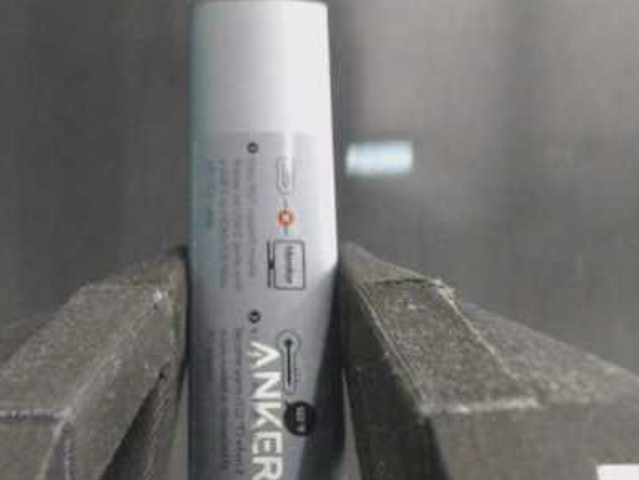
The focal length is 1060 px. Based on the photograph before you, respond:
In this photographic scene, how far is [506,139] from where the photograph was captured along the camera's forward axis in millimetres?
298

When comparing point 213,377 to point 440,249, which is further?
point 440,249

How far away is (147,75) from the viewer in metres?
0.286

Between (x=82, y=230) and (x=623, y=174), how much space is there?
0.151 meters

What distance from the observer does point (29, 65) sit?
0.286 meters

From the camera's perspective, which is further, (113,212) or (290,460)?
(113,212)

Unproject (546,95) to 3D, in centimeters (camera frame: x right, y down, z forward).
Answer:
(6.3, -4.0, 29.7)

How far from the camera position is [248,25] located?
15.3 cm

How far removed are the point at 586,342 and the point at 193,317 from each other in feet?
0.582

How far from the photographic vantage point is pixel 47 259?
0.287 m

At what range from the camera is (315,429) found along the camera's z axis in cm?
14.3

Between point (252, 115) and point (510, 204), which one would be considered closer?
point (252, 115)

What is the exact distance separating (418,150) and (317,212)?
150mm

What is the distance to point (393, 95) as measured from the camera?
29.4cm

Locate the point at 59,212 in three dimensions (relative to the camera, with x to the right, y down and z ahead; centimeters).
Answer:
(-7.1, -0.7, 28.7)

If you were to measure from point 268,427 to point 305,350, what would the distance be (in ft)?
0.038

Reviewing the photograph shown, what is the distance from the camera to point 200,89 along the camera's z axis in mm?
154

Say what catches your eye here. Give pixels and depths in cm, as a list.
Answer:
- hub [265,304]: 14.4 cm
